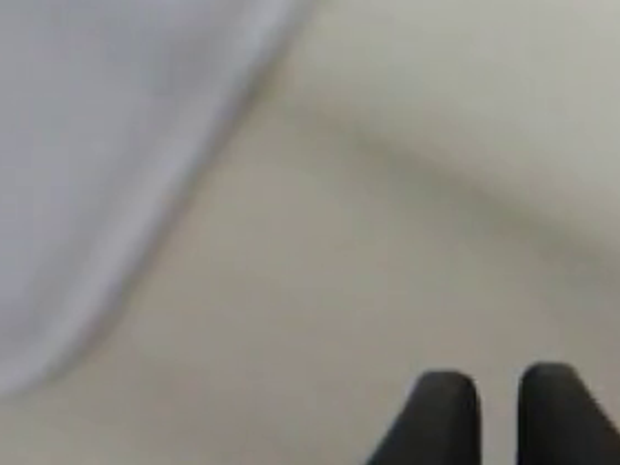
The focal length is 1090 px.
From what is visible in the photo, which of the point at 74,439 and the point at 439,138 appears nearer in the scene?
the point at 439,138

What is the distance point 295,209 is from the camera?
0.24 m

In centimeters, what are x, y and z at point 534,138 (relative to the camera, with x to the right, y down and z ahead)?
(4.7, -2.0, 22.6)

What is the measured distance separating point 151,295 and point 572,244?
92mm

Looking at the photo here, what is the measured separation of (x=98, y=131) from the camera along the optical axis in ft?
0.78

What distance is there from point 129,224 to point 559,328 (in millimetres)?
95

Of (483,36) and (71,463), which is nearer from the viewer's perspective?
(483,36)

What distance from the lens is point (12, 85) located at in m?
0.24

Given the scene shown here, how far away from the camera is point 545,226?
0.23 meters

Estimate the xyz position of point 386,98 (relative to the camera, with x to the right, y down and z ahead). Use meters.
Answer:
(0.016, -0.028, 0.228)

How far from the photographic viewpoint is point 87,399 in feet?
0.83

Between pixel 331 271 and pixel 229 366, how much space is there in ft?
0.10

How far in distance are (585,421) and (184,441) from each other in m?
0.16

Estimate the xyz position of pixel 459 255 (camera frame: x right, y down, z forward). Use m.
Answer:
(0.032, 0.005, 0.234)

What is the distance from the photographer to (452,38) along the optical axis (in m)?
0.22

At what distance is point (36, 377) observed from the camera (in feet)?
0.82

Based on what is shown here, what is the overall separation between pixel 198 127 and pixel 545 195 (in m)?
0.07

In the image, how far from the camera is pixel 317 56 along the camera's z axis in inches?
8.97

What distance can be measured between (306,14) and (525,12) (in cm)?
4.5

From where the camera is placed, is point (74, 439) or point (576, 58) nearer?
point (576, 58)

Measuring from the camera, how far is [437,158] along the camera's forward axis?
0.753 feet
